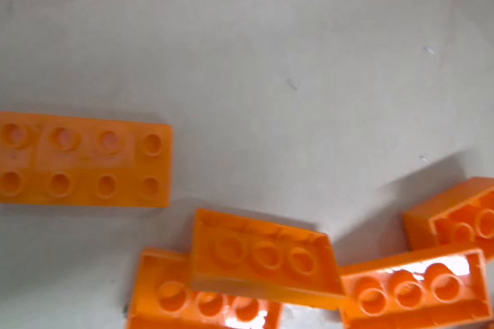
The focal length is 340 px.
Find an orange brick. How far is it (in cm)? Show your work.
Pixel: (62, 161)
Opposite edges: (80, 204), (84, 118)
Size in pixels = √((84 - 80)² + (204 - 118)²) = 86 px
Physical size ≈ 3.1 cm
Depth = focal length · physical size / size in pixels = 340 · 3.1 / 86 = 12.3 cm
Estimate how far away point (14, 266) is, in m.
0.137
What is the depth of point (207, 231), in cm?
14.6
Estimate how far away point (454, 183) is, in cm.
18.7
